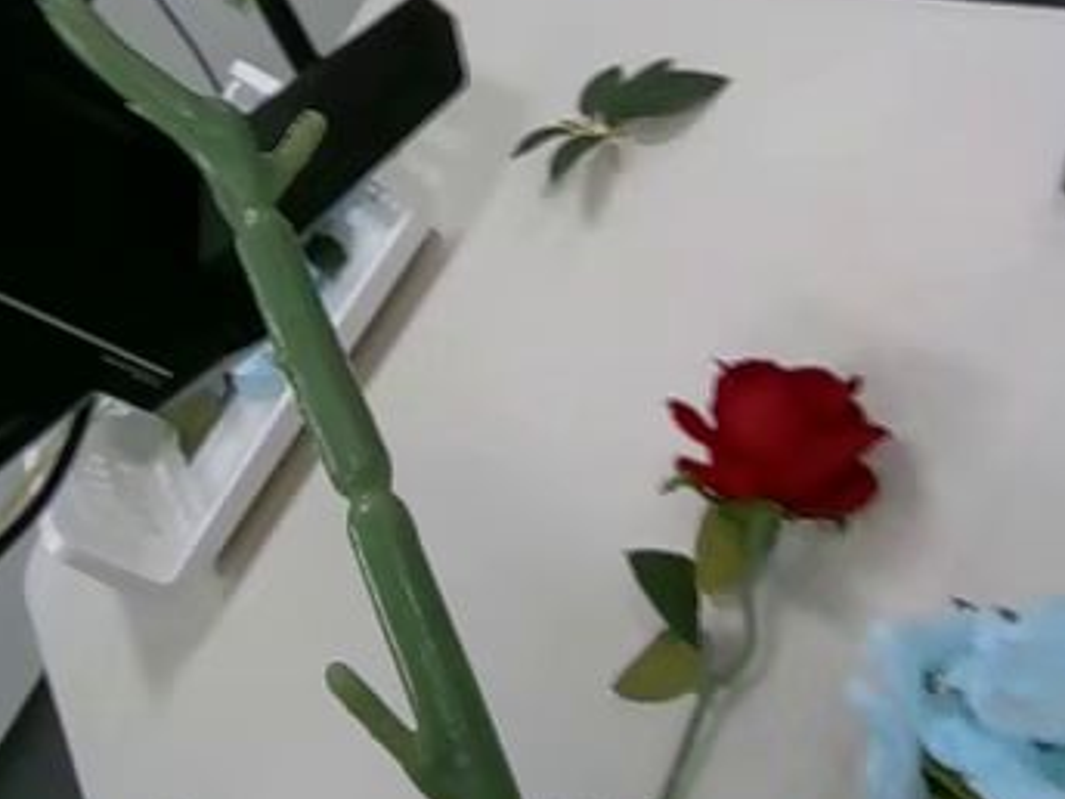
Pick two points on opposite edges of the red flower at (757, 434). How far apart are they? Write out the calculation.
True span ~ 8.0 cm
Edges: (676, 422), (866, 452)
Span in the image = sqrt((866 - 676)**2 + (452 - 422)**2) = 192 px
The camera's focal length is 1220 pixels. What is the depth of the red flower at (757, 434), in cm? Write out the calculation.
Distance from the camera = focal length * true span / span in the image = 1220 * 8.0 / 192 = 50.8 cm
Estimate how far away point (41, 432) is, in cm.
22.7
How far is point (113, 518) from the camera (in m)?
0.929
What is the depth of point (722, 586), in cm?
55.5
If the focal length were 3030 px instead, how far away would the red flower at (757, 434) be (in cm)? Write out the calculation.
Distance from the camera = focal length * true span / span in the image = 3030 * 8.0 / 192 = 126.2 cm
